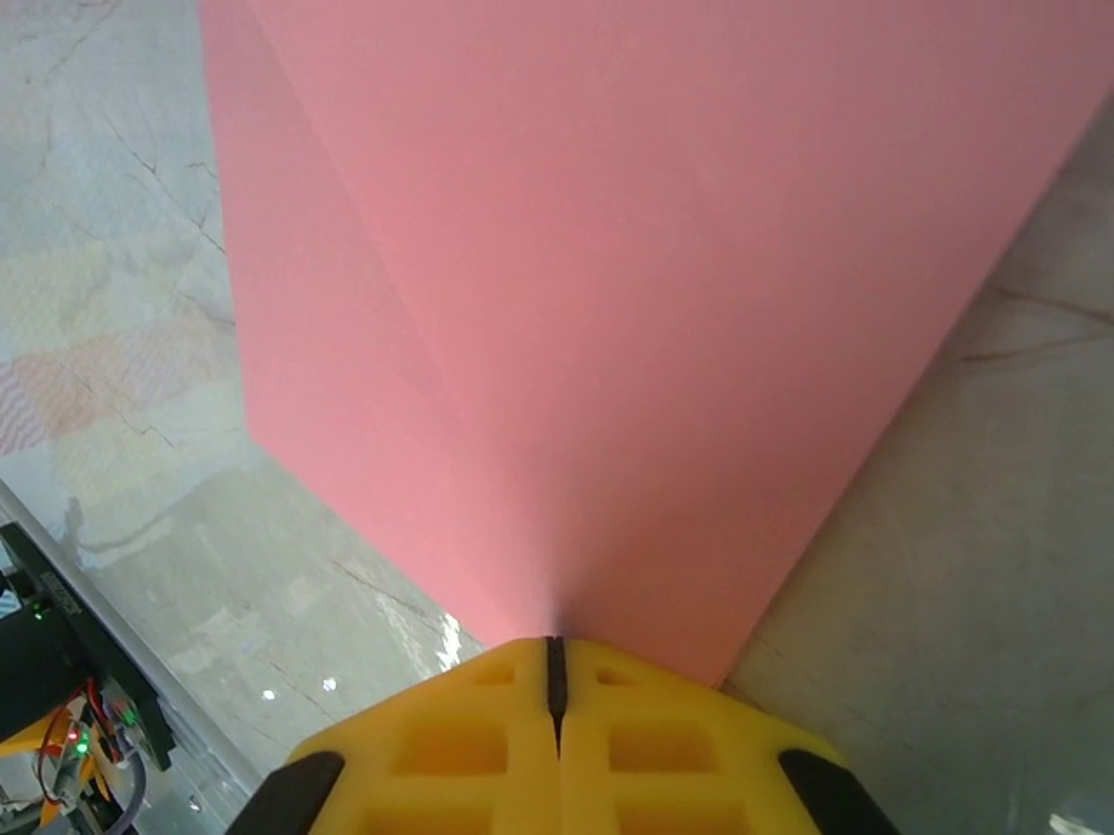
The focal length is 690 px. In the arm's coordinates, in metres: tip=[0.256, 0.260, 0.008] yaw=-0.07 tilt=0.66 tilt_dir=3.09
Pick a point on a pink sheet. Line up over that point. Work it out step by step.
Pink sheet: pixel (597, 277)
Going straight down, the gripper lands at: (570, 666)
Offset right in the picture ≈ 0.004 m
Offset up in the picture ≈ 0.055 m
Picture right, in the arm's axes = (cos(yaw), sin(yaw)) = (cos(-0.07), sin(-0.07)) = (0.998, -0.070)
Picture up, in the arm's axes = (-sin(yaw), cos(yaw)) = (0.070, 0.998)
Move = offset right × picture right + offset up × picture up = 0.004 × (0.998, -0.070) + 0.055 × (0.070, 0.998) = (0.008, 0.055) m
Goal = tip + move = (0.256, 0.260) + (0.008, 0.055) = (0.264, 0.315) m
Length of the move = √(0.008² + 0.055²) = 0.056 m
Lined up before moving (within 0.02 m)? 0.056 ≥ 0.02, so no
